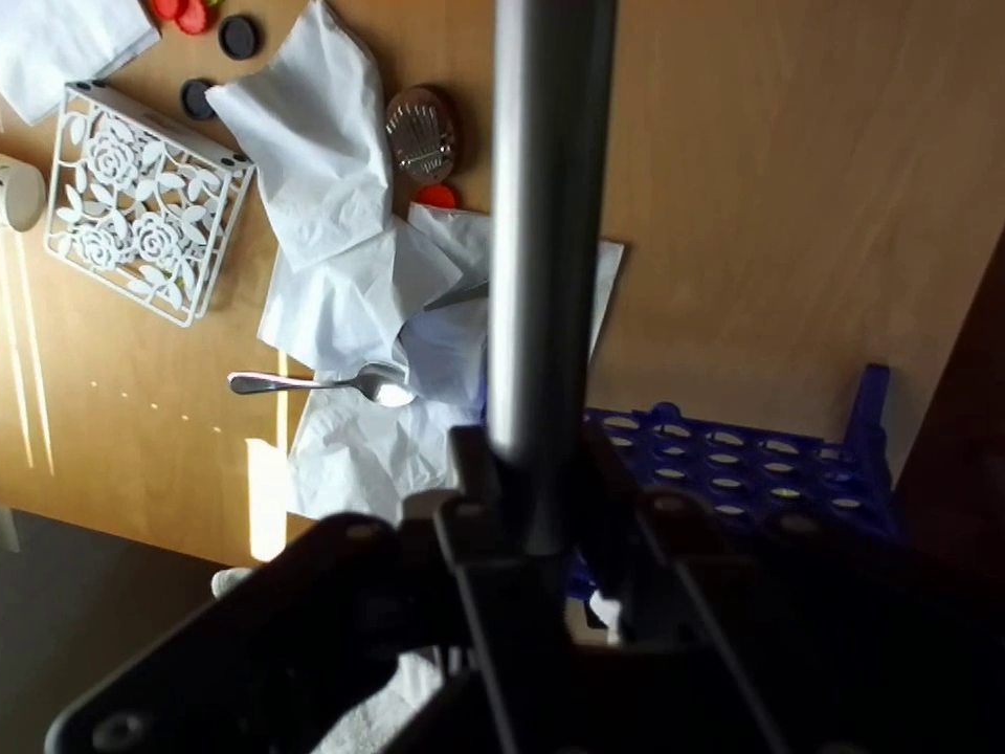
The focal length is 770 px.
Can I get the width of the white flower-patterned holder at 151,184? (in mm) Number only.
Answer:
157
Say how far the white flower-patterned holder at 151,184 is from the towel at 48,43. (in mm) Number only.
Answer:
145
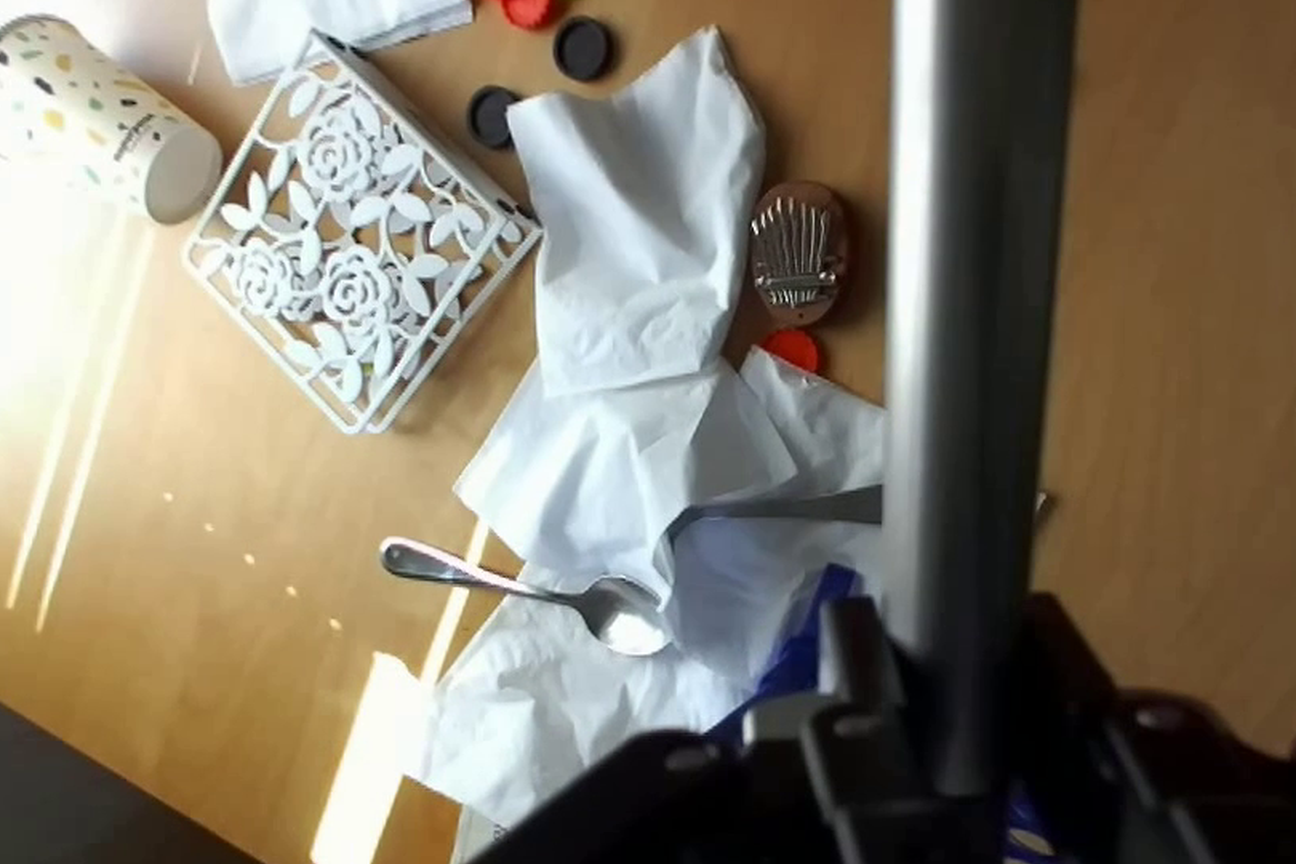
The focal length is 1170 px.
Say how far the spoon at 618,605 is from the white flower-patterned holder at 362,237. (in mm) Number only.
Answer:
241
